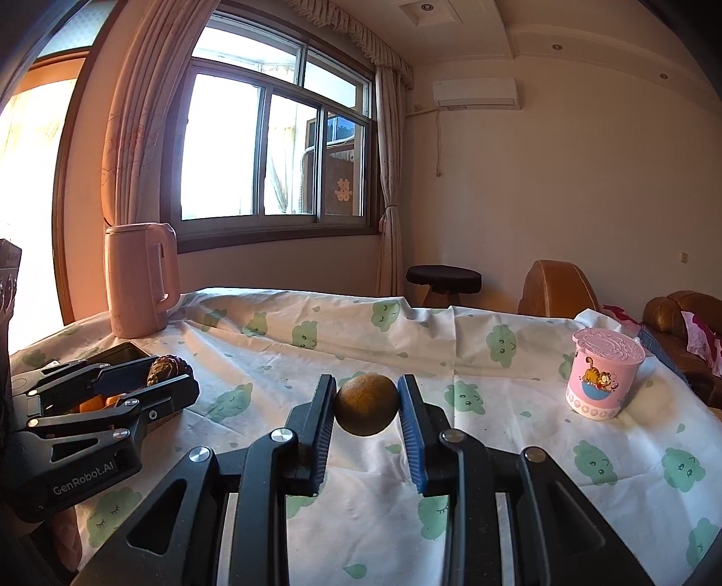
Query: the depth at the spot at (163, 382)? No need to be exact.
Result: 12 centimetres
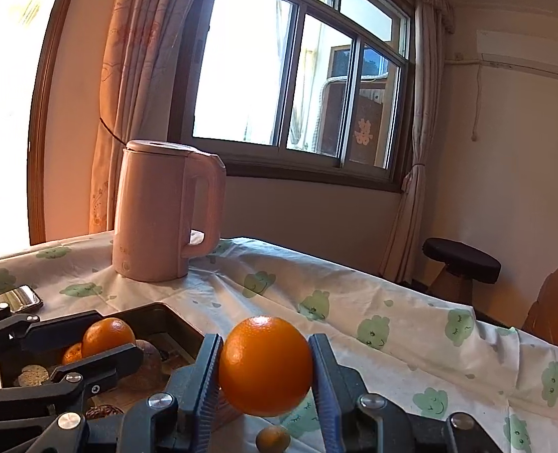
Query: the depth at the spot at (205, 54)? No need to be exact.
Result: 120 centimetres
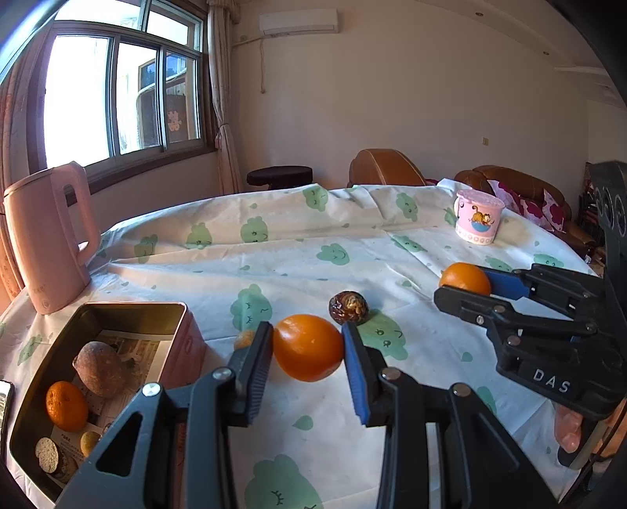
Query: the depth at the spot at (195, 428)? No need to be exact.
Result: 5 centimetres
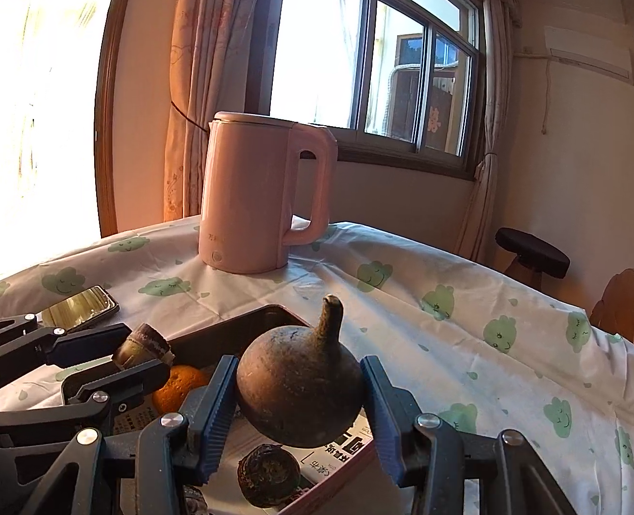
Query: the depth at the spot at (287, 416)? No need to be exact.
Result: 8 centimetres
